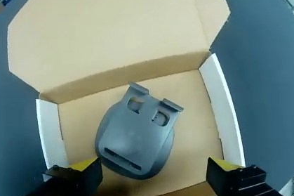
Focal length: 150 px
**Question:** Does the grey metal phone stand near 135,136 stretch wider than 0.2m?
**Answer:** no

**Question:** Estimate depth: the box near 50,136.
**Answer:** approx. 13.3cm

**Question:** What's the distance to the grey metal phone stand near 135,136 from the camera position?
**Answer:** approx. 14.8cm

